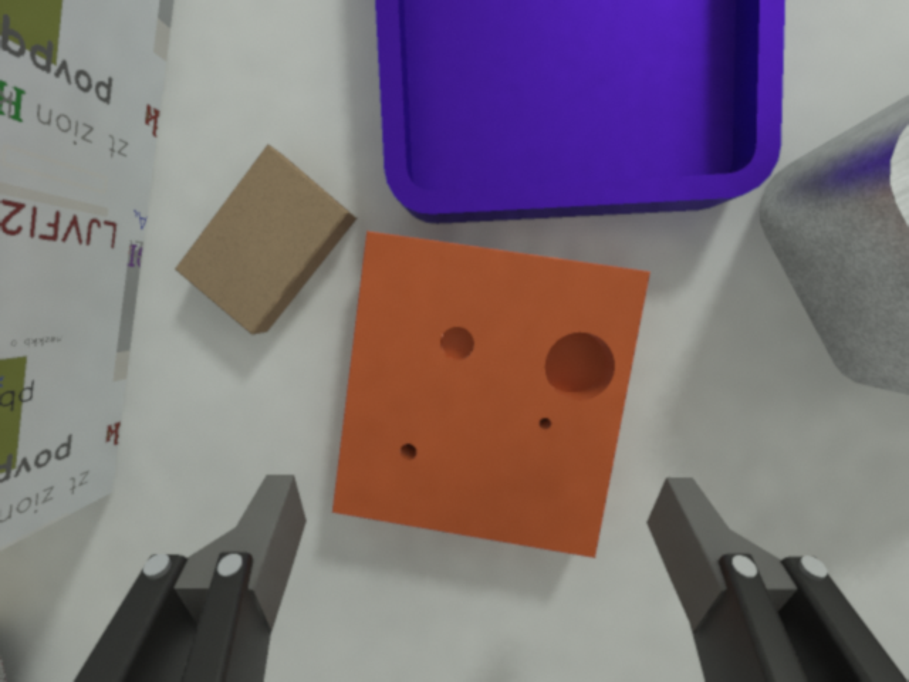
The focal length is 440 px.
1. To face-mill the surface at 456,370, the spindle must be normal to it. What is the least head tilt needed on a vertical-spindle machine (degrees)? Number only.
0
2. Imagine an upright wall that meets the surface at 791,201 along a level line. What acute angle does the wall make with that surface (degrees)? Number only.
0
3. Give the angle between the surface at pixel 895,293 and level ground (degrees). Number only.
90
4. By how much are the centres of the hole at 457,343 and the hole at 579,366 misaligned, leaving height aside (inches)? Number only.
1.8
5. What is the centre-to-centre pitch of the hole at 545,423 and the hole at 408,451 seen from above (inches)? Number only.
2.1
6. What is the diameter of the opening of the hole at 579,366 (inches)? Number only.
1.0
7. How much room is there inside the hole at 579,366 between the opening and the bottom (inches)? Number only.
0.5
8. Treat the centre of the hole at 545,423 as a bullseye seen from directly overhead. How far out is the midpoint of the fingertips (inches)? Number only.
1.0
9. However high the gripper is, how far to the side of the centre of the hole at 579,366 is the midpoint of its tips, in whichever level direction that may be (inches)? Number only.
1.9
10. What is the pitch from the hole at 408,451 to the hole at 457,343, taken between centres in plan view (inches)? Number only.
1.8
